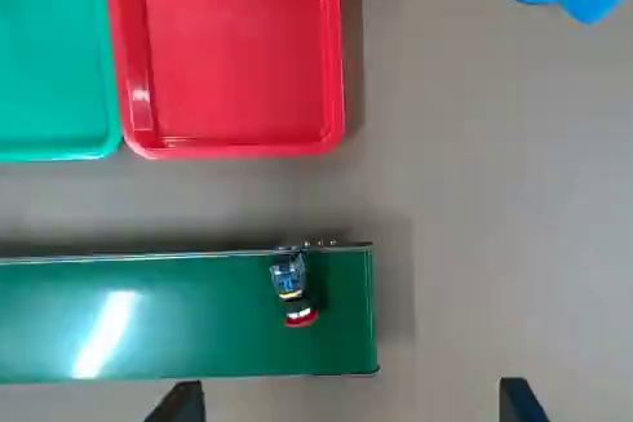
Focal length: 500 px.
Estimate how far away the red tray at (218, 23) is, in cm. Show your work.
Physical size ≈ 26.0 cm
Opposite edges: (112, 28), (339, 19)
Size in pixels = sqrt((339 - 112)^2 + (28 - 19)^2) = 227 px
Distance from the camera = focal length * physical size / size in pixels = 500 * 26.0 / 227 = 57.3 cm
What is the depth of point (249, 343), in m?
0.589
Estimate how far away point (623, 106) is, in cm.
60.5
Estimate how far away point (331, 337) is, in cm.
58.7
